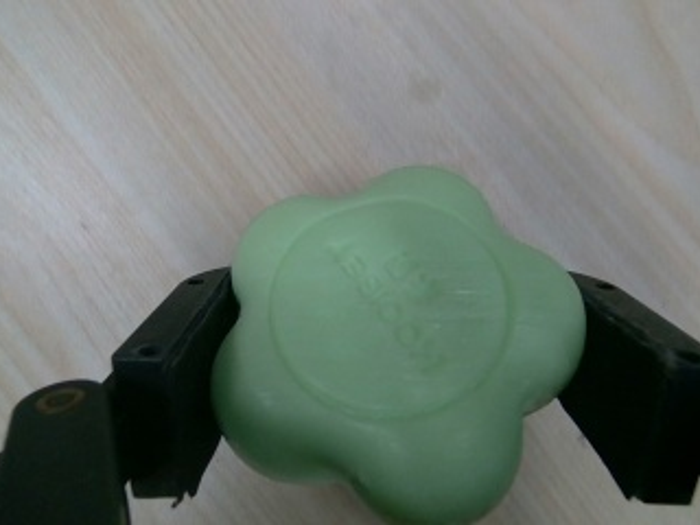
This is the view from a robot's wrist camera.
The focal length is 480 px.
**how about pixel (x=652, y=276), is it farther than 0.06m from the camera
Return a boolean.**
True

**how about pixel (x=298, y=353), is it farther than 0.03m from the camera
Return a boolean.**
True

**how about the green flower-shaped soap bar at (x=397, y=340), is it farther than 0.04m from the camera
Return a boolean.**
True

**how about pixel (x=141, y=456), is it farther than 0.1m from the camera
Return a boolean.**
False

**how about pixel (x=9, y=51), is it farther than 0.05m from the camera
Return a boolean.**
True

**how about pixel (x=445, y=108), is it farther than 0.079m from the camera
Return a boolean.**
True

